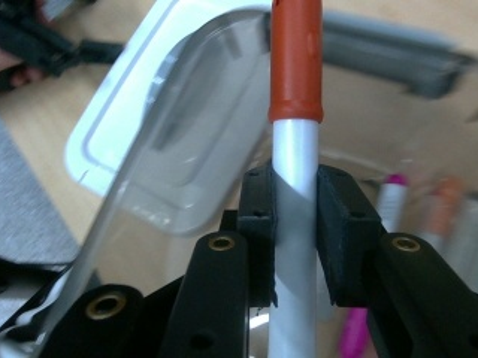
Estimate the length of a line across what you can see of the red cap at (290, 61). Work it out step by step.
Real size ~ 1.6 cm
Edges: (272, 61), (321, 61)
Size in the image = 321 - 272 = 49 px
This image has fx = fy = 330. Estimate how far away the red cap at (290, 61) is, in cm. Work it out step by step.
Distance = focal length * real size / size in the image = 330 * 1.6 / 49 = 10.8 cm
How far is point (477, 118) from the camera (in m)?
0.148
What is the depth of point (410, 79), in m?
0.159
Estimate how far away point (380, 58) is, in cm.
15.9
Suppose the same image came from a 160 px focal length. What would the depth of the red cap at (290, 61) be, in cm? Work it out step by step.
Distance = focal length * real size / size in the image = 160 * 1.6 / 49 = 5.2 cm
